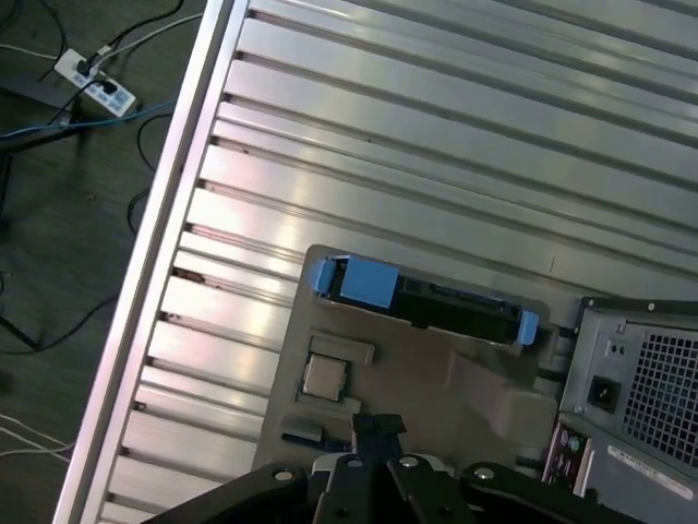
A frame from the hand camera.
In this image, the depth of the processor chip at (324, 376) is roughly 358 millimeters.
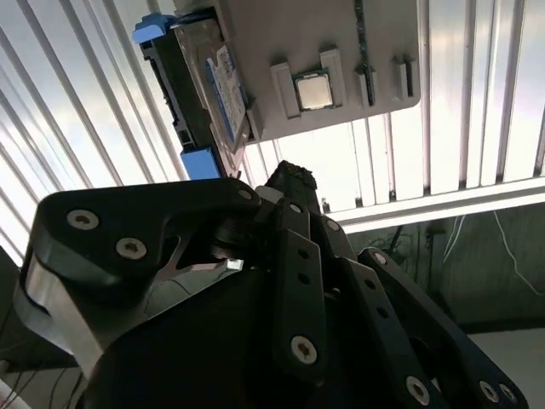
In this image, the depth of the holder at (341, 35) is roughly 308 millimeters.
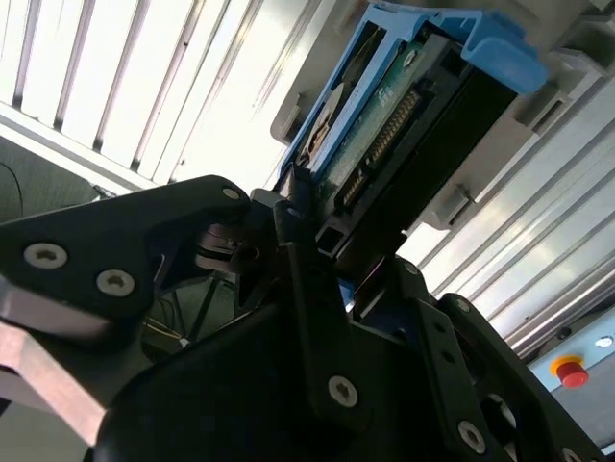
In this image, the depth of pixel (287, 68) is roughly 333 millimeters.
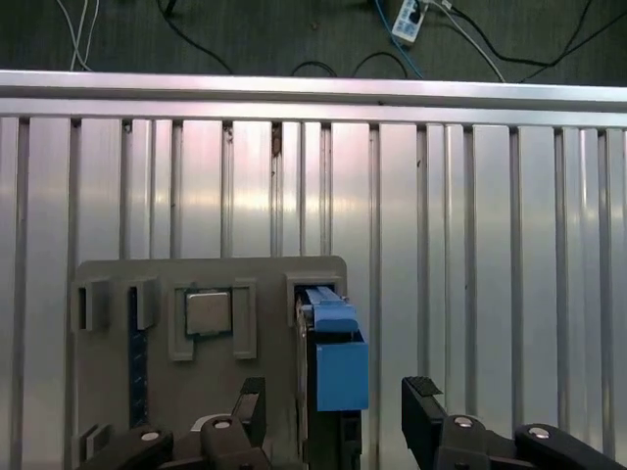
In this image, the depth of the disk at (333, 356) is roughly 152 millimeters.
